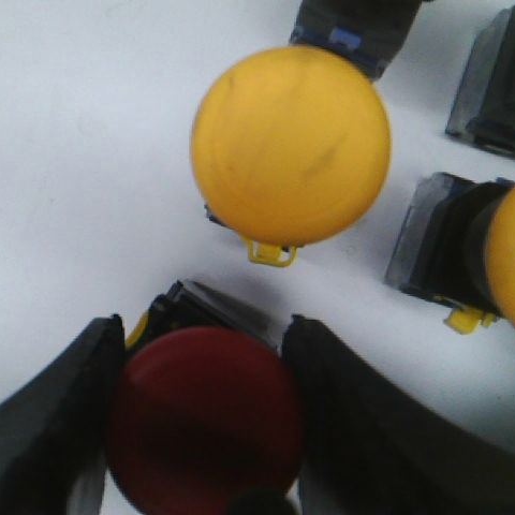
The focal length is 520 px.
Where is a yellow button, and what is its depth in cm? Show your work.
Pixel: (291, 131)
Opposite edges: (195, 177), (385, 114)
Size in pixels = sqrt((385 - 195)^2 + (177 - 114)^2) = 200 px
Real size: about 3.8 cm
Distance = focal length * real size / size in pixels = 520 * 3.8 / 200 = 9.9 cm
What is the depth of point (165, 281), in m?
0.175
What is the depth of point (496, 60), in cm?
14.5
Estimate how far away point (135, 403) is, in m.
0.102
